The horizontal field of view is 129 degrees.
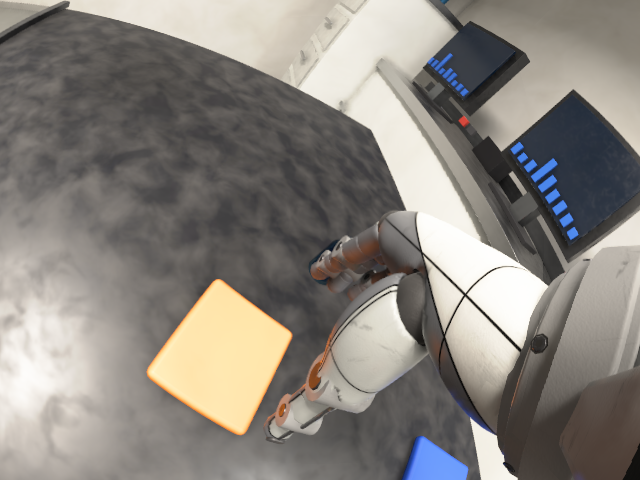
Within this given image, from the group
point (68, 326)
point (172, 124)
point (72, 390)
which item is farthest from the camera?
point (172, 124)

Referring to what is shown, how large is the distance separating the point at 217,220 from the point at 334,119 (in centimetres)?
46.1

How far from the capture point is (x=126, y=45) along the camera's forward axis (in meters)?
0.349

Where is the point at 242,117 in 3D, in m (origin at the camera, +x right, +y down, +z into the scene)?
(-0.126, -0.200, 0.423)

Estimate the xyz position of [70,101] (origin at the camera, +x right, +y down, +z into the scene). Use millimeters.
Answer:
(-319, -177, 233)

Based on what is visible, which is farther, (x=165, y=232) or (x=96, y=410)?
(x=165, y=232)

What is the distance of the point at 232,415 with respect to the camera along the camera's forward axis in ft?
0.595

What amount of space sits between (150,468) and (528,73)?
2.467 m

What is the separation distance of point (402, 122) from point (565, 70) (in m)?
1.353

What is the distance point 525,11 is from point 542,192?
6.654 ft

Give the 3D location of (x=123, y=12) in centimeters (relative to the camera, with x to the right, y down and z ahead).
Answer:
(-179.6, -207.9, 155.7)

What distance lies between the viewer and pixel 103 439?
12.3 cm

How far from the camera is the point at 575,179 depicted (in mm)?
715

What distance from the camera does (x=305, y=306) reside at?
0.983 feet

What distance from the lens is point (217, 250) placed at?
0.272m

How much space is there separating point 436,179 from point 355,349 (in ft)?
3.694

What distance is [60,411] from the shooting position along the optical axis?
0.370 ft

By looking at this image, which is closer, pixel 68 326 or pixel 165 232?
pixel 68 326

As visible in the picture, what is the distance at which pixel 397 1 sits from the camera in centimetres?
121.2

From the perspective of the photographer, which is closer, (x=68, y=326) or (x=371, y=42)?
(x=68, y=326)

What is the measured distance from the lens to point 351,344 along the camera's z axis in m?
0.089

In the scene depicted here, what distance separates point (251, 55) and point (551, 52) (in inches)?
101.32

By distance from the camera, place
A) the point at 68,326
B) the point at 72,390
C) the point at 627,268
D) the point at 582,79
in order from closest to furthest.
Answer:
the point at 627,268, the point at 72,390, the point at 68,326, the point at 582,79
